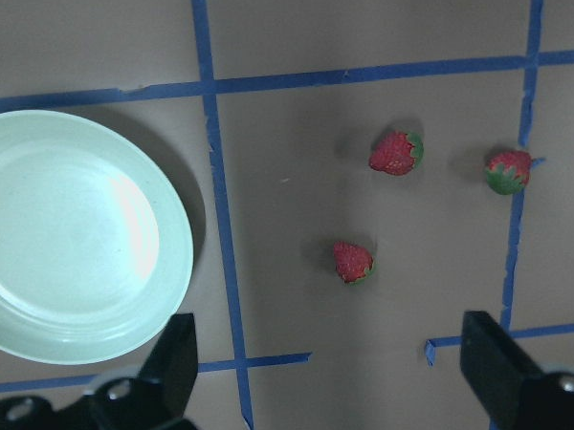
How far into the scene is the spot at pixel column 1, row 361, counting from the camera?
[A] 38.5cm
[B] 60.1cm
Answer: A
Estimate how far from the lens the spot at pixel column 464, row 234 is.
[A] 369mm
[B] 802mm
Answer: A
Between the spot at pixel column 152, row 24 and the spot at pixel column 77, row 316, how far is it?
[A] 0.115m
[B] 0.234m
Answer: B
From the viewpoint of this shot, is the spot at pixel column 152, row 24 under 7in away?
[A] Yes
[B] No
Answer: B
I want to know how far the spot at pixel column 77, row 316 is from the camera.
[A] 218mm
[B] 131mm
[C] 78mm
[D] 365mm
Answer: D
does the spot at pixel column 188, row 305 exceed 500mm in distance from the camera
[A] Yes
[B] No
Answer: B
